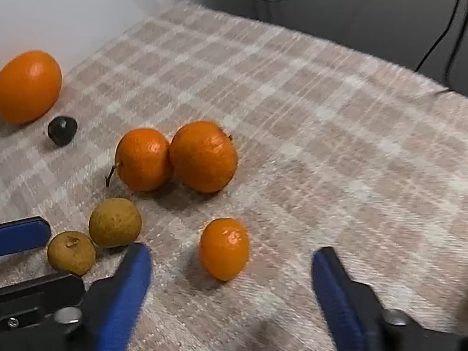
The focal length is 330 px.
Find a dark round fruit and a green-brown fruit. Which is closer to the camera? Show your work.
Dark round fruit: pixel (63, 128), depth ≈ 23.2 cm
Green-brown fruit: pixel (114, 222), depth ≈ 16.0 cm
Comparison: 16.0 < 23.2
Closer: green-brown fruit
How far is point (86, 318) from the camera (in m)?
0.07
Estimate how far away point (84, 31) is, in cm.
31.3
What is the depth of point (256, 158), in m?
0.19
